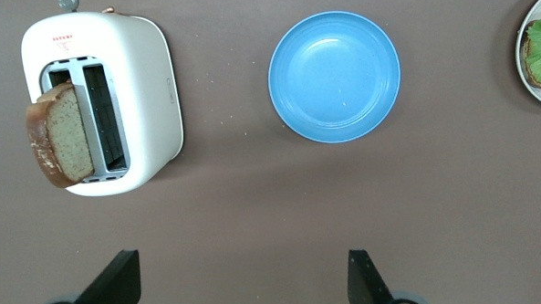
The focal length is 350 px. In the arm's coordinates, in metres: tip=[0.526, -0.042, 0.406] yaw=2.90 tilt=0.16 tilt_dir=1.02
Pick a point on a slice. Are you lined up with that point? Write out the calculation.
Slice: pixel (55, 124)
Going straight down, the gripper lands at: (273, 102)
Error right in the picture ≈ -0.222 m
Error up in the picture ≈ 0.015 m (measured in the arm's xy plane; from this camera angle, the point appears below the landing spot)
Picture right, in the arm's axes = (cos(yaw), sin(yaw)) = (cos(2.90), sin(2.90)) = (-0.971, 0.239)
Picture up, in the arm's axes = (-sin(yaw), cos(yaw)) = (-0.239, -0.971)
Move = error right × picture right + error up × picture up = -0.222 × (-0.971, 0.239) + 0.015 × (-0.239, -0.971) = (0.212, -0.068) m
New position = tip + move = (0.526, -0.042) + (0.212, -0.068) = (0.738, -0.110) m
Distance to move = √(0.212² + (-0.068)²) = 0.223 m
Lined up (within 0.02 m)? 0.223 ≥ 0.02, so no
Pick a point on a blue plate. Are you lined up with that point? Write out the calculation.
Blue plate: pixel (334, 71)
Going straight down, the gripper lands at: (273, 102)
Error right in the picture ≈ 0.095 m
Error up in the picture ≈ 0.044 m
Picture right, in the arm's axes = (cos(yaw), sin(yaw)) = (cos(2.90), sin(2.90)) = (-0.971, 0.239)
Picture up, in the arm's axes = (-sin(yaw), cos(yaw)) = (-0.239, -0.971)
Move = error right × picture right + error up × picture up = 0.095 × (-0.971, 0.239) + 0.044 × (-0.239, -0.971) = (-0.103, -0.020) m
New position = tip + move = (0.526, -0.042) + (-0.103, -0.020) = (0.423, -0.062) m
Distance to move = √((-0.103)² + (-0.020)²) = 0.105 m
Lined up (within 0.02 m)? 0.105 ≥ 0.02, so no
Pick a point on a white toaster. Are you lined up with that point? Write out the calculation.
White toaster: pixel (113, 55)
Going straight down, the gripper lands at: (273, 102)
Error right in the picture ≈ -0.176 m
Error up in the picture ≈ 0.083 m
Picture right, in the arm's axes = (cos(yaw), sin(yaw)) = (cos(2.90), sin(2.90)) = (-0.971, 0.239)
Picture up, in the arm's axes = (-sin(yaw), cos(yaw)) = (-0.239, -0.971)
Move = error right × picture right + error up × picture up = -0.176 × (-0.971, 0.239) + 0.083 × (-0.239, -0.971) = (0.151, -0.123) m
New position = tip + move = (0.526, -0.042) + (0.151, -0.123) = (0.677, -0.165) m
Distance to move = √(0.151² + (-0.123)²) = 0.195 m
Lined up (within 0.02 m)? 0.195 ≥ 0.02, so no
